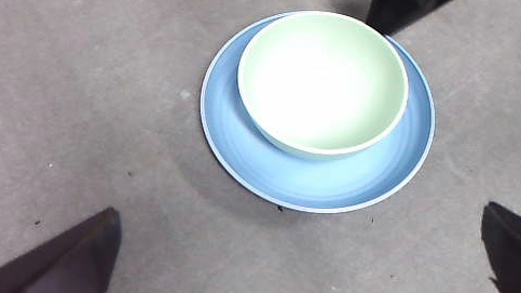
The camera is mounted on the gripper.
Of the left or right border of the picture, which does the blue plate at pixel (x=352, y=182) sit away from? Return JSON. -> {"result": "left"}
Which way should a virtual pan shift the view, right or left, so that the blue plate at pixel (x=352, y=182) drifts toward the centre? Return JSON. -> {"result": "right"}
